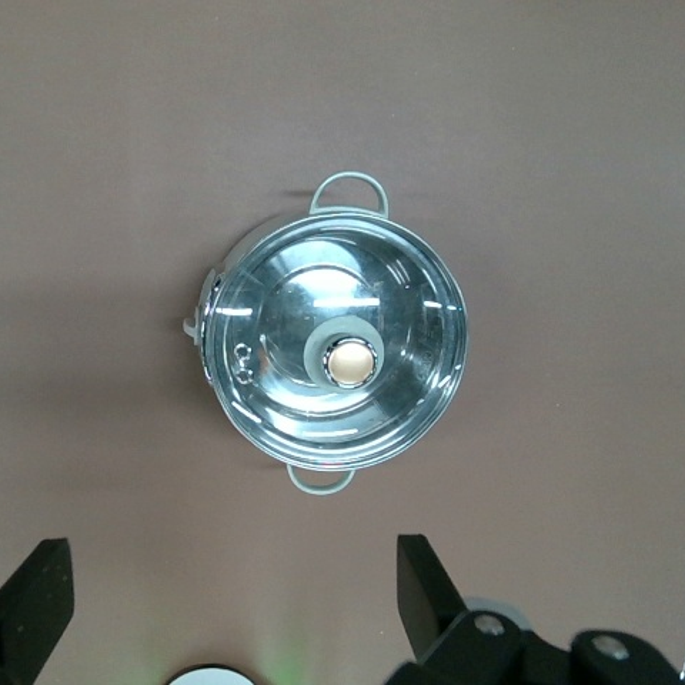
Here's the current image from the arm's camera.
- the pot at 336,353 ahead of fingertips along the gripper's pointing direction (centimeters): 29.4
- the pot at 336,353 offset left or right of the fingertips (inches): right by 2.6
